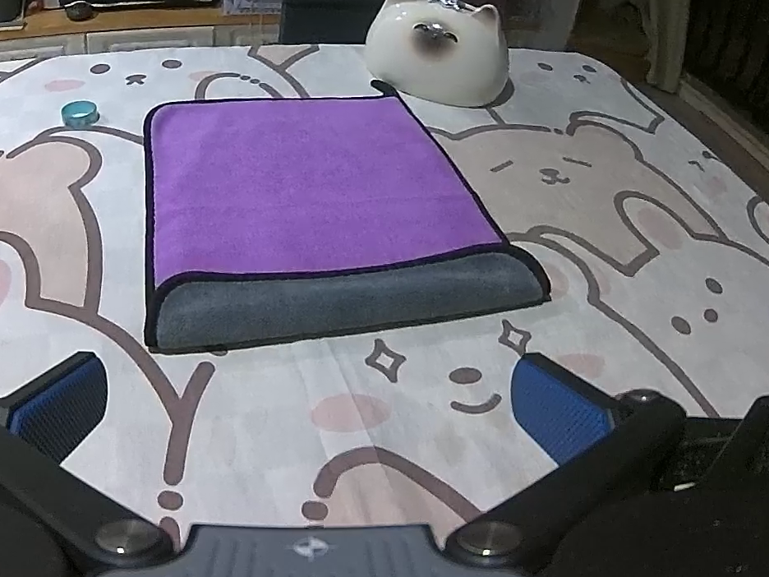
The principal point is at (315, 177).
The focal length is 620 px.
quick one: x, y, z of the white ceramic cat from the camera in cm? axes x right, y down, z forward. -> (14.9, -18.7, 66.9)
